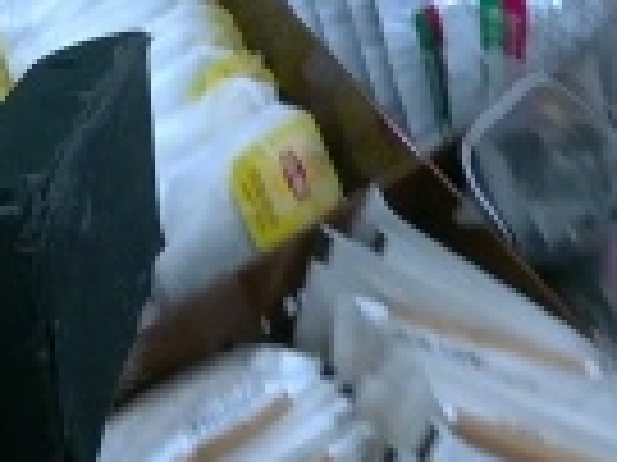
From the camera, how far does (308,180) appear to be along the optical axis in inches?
10.37

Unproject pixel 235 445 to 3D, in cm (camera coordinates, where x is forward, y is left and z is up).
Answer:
(20.4, 1.4, -4.2)

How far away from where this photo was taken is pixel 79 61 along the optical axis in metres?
0.101

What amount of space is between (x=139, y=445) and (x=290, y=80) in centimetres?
11.3

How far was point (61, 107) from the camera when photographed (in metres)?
0.091

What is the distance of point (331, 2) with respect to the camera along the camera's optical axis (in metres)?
0.266

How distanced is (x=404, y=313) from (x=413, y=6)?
84 mm

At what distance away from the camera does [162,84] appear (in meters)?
0.261

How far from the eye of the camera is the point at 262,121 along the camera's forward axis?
0.259m

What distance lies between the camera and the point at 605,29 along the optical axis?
0.258 metres

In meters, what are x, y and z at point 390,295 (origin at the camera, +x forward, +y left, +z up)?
(0.222, -0.018, -0.014)

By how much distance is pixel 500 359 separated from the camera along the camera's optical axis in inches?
8.27

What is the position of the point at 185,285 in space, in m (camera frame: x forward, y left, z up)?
(0.244, 0.030, -0.013)

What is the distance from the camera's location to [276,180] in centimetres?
25.8

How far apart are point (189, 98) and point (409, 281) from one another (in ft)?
0.267
